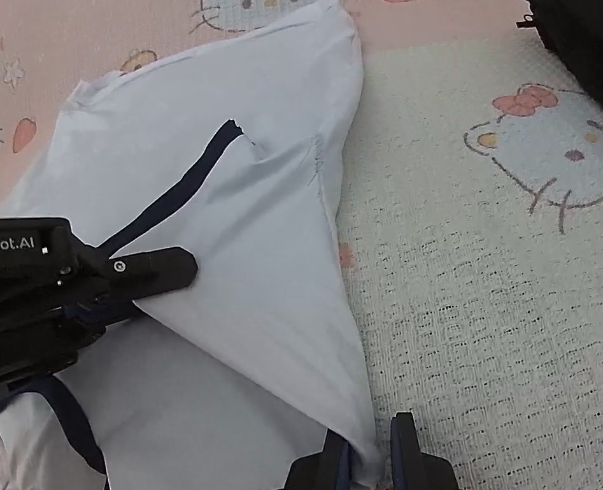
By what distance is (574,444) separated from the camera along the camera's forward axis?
8.9 centimetres

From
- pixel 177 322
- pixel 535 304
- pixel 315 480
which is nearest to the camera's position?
pixel 315 480

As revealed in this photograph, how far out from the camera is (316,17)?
382 millimetres

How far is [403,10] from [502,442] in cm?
44.3

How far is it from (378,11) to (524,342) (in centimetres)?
41.9

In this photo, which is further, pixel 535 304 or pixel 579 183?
pixel 579 183

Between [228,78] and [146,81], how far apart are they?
0.147m

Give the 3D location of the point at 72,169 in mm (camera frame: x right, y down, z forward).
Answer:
(-231, -84, 338)

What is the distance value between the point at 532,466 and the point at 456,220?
0.108 meters

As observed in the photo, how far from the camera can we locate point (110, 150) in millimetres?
328

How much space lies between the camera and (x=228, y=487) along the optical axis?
4.43 inches

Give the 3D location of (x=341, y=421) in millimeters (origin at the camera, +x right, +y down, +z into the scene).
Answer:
(11, 54, 112)

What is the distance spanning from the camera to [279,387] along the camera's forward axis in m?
0.126

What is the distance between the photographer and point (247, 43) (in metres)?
0.402

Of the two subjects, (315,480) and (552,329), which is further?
(552,329)

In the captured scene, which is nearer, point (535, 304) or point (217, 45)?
point (535, 304)

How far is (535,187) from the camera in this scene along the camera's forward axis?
0.163 metres

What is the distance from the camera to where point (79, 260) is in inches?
4.84

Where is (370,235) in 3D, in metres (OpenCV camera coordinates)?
(0.030, -0.004, 0.170)

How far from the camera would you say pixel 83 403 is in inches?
5.90

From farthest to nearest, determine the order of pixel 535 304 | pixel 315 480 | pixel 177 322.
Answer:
pixel 177 322, pixel 535 304, pixel 315 480

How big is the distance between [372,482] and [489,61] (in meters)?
0.302

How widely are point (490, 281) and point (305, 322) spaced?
73mm
